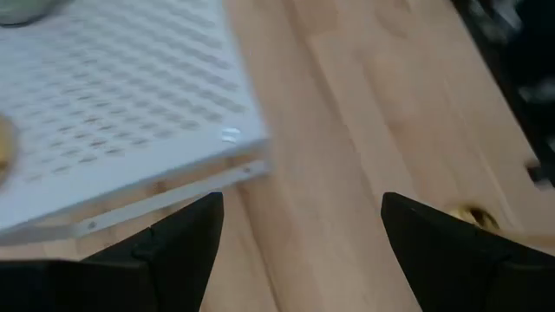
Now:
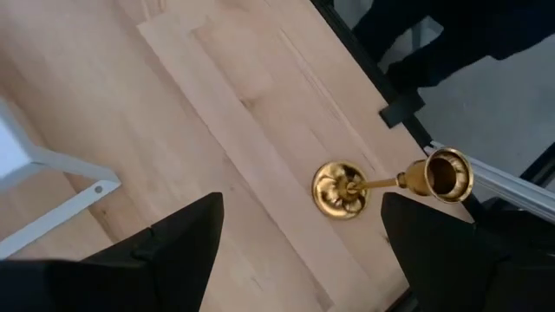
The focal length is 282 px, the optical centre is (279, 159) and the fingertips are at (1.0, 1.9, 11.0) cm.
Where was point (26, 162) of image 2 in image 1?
[265, 135]
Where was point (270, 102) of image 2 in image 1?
[413, 131]
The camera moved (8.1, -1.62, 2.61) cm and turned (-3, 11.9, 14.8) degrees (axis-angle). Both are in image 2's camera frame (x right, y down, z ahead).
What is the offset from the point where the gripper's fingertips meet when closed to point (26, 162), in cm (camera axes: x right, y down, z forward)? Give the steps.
Match in image 1: (265, 135)
Lens distortion: small
With the camera's turn undone = (265, 135) rotated by (3, -11.9, -14.8) degrees = (197, 131)
Shift in x = 197 − 26 = 171 px
Pixels from centre = 197 − 279 = -82 px
Depth = (focal length × move right − pixels from centre × move ahead) / shift = (282 × 8.1 − (-82) × 2.61) / 171 = (2284.2 − (-214.02)) / 171 = 2498.22 / 171 = 14.6 cm
Right of the camera ≈ -13.3 cm
Down from the camera ≈ 0.2 cm
Offset = (right, down, depth) − fingertips = (-13.3, 0.2, 14.6) − (1.0, 1.9, 11.0) = (-14.3, -1.7, 3.6) cm
Between the fingers? no
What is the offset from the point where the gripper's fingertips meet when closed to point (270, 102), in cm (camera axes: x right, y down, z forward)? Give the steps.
Match in image 1: (413, 131)
Lens distortion: small
With the camera's turn undone = (413, 131) rotated by (3, -11.9, -14.8) degrees = (336, 94)
Shift in x = 336 − 270 = 66 px
Pixels from centre = 336 − 279 = 57 px
Depth = (focal length × move right − pixels from centre × move ahead) / shift = (282 × 8.1 − 57 × 2.61) / 66 = (2284.2 − 148.77) / 66 = 2135.43 / 66 = 32.4 cm
Right of the camera = (x − centre x) × depth / focal length = (270 − 279) × 32.4 / 282 = -1.0 cm
Down from the camera = (y − centre y) × depth / focal length = (102 − 159) × 32.4 / 282 = -6.5 cm
Offset = (right, down, depth) − fingertips = (-1.0, -6.5, 32.4) − (1.0, 1.9, 11.0) = (-2.0, -8.4, 21.4) cm
Between the fingers? no
